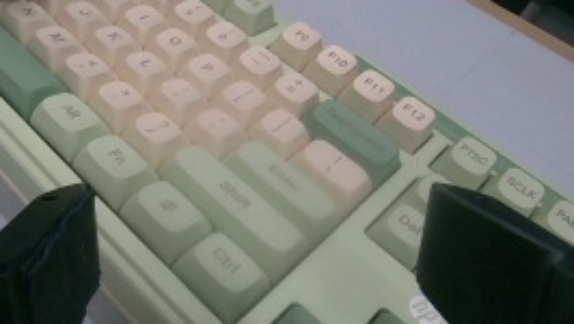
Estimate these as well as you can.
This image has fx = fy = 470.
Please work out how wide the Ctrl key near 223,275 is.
2.2 centimeters
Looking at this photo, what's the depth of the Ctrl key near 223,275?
12.6 centimeters
